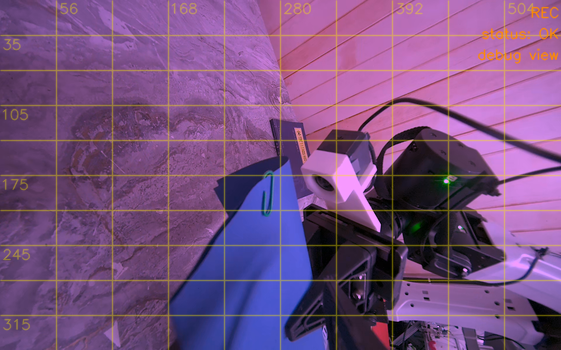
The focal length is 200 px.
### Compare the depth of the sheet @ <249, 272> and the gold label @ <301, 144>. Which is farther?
The gold label

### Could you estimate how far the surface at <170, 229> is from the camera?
22.0 cm

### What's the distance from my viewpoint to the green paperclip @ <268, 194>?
11.0 cm

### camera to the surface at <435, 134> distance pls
18.9 cm

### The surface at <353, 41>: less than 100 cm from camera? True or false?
True

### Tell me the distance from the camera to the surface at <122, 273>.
17.7 cm

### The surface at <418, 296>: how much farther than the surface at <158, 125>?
12.3 cm

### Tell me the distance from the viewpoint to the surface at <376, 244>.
17.0 cm

